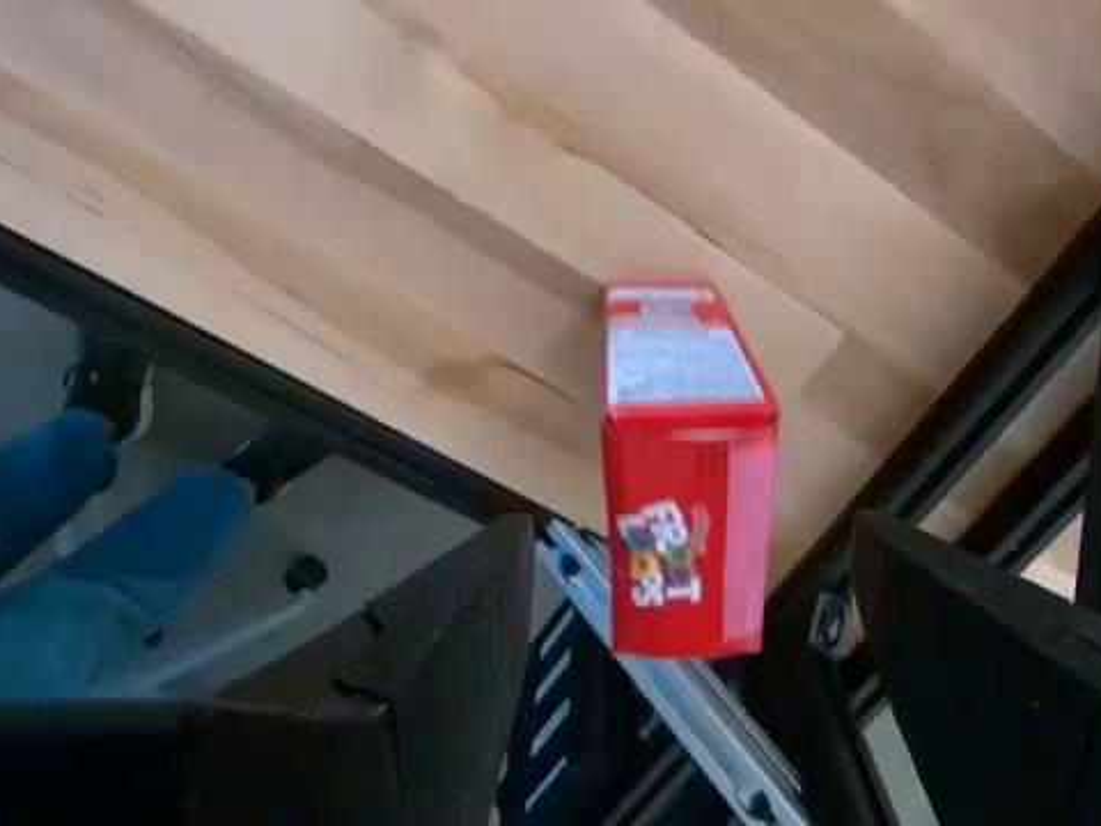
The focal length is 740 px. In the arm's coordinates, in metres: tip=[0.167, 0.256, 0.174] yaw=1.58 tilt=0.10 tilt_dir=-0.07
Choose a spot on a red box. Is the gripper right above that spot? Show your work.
Red box: at (691, 423)
Where the gripper would land: (664, 241)
Error right in the image ≈ 0.003 m
Error up in the image ≈ -0.014 m
Image right, in the arm's axes = (cos(yaw), sin(yaw)) = (cos(1.58), sin(1.58)) = (-0.009, 1.000)
Image up, in the arm's axes = (-sin(yaw), cos(yaw)) = (-1.000, -0.009)
Move = error right · image right + error up · image up = 0.003 · (-0.009, 1.000) + (-0.014) · (-1.000, -0.009) = (0.014, 0.003) m
Goal = tip + move = (0.167, 0.256) + (0.014, 0.003) = (0.181, 0.259) m
Length of the move = √(0.014² + 0.003²) = 0.014 m
Lined up (within 0.02 m)? 0.014 < 0.02, so yes
